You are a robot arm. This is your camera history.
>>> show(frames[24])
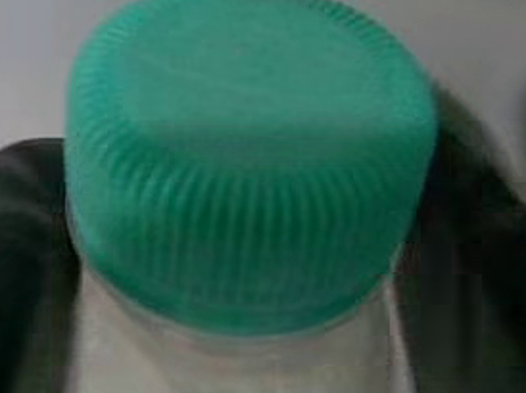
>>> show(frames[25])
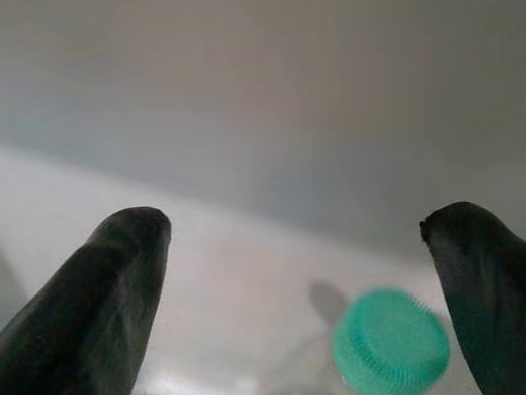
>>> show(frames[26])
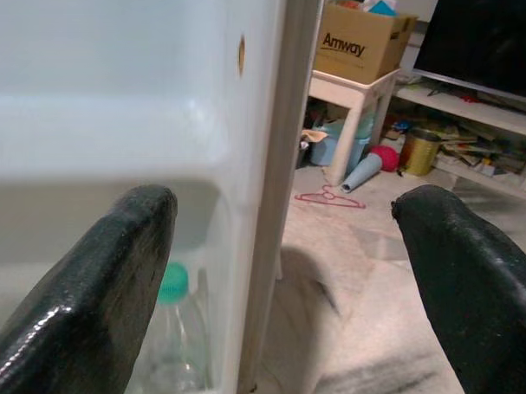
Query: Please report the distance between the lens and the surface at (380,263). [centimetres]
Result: 102.3 centimetres
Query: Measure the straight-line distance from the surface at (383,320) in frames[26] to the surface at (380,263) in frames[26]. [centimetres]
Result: 18.8 centimetres
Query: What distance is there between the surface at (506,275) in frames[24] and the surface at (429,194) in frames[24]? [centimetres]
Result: 1.0 centimetres
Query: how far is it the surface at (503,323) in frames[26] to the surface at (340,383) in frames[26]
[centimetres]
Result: 80.0 centimetres
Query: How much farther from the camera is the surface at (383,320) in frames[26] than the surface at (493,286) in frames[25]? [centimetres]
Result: 81.0 centimetres
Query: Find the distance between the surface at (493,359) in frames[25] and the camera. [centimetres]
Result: 7.2 centimetres
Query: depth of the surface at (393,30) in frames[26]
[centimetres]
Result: 117.8 centimetres
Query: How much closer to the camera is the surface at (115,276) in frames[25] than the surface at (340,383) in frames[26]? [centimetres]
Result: 68.8 centimetres
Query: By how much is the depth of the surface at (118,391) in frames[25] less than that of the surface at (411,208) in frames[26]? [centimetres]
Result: 2.2 centimetres
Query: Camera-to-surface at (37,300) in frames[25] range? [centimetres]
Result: 6.4 centimetres
